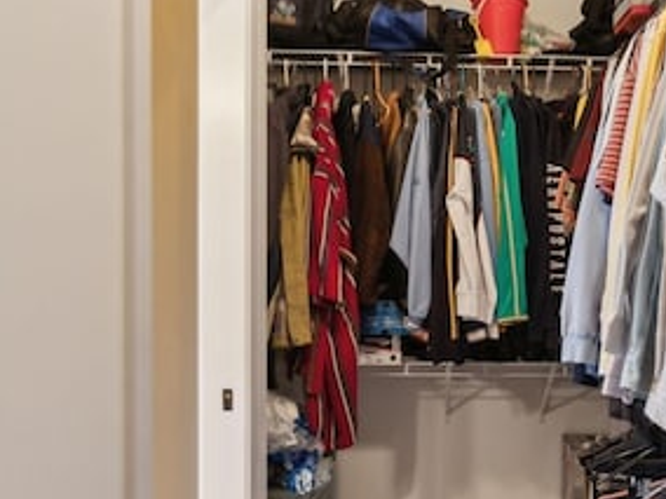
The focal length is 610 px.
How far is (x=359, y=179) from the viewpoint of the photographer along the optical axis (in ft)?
6.84

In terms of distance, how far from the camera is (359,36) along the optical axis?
2.22 m

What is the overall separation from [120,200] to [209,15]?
0.88m

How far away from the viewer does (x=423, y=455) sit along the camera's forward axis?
100 inches

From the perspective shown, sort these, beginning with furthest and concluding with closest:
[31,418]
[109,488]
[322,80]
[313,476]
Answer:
[322,80] → [313,476] → [109,488] → [31,418]

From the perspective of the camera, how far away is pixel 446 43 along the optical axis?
214 centimetres

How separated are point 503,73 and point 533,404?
1365 mm

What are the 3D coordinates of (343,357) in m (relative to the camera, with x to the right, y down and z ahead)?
(0.05, 0.35, 2.01)

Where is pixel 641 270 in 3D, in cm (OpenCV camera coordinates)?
(55, 4, 101)

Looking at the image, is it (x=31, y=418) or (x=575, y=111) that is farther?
(x=575, y=111)

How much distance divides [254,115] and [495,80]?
44.0 inches

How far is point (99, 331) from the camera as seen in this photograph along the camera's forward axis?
2.98 ft

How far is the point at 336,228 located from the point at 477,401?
108cm

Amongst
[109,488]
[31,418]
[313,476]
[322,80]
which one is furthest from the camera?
[322,80]

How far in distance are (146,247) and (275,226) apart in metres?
0.94

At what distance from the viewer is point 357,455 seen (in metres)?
2.59

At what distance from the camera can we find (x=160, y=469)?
168 cm

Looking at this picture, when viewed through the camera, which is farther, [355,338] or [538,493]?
[538,493]

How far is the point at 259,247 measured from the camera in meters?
1.68

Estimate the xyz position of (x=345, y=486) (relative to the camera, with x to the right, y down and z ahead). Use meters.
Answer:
(0.08, 1.00, 2.59)

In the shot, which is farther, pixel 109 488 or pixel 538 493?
pixel 538 493

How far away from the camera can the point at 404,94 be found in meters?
2.24

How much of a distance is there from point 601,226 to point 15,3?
1.12 metres
